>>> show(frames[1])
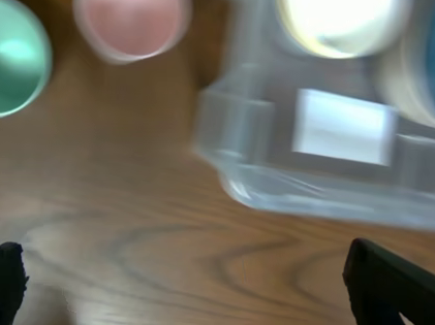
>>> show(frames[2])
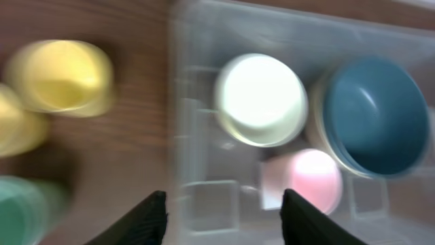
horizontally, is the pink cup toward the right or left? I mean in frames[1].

left

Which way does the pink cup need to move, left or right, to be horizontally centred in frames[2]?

left

